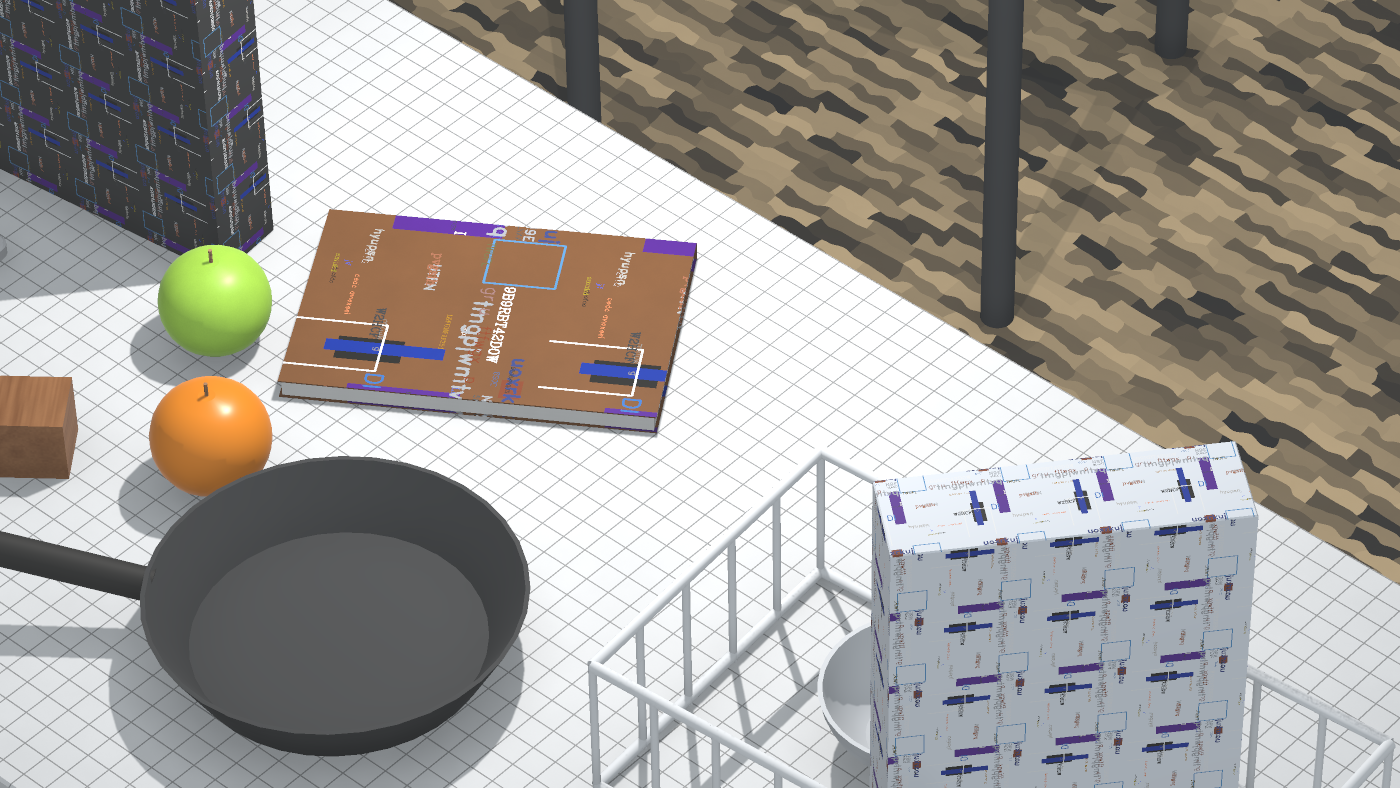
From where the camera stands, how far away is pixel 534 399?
367.2 cm

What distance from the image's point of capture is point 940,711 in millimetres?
3243

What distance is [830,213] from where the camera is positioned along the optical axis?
4.836 m

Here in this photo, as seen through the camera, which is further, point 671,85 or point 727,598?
point 671,85

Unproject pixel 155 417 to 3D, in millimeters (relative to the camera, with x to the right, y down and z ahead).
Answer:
(-344, 15, 3605)

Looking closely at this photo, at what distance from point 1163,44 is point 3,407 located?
161.6 centimetres

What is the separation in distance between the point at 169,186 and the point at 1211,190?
4.415 feet

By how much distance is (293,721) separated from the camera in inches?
137.12

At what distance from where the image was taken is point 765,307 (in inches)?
147.77

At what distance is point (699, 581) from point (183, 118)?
1.529 feet

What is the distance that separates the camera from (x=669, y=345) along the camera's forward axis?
3.707 meters

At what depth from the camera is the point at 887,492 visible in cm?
318.8

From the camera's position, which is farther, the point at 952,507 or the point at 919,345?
the point at 919,345

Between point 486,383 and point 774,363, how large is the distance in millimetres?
189

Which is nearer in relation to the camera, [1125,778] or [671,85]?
[1125,778]

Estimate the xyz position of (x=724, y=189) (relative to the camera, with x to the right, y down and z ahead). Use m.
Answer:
(0.021, -0.174, 4.860)

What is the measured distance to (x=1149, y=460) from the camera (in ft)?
10.510
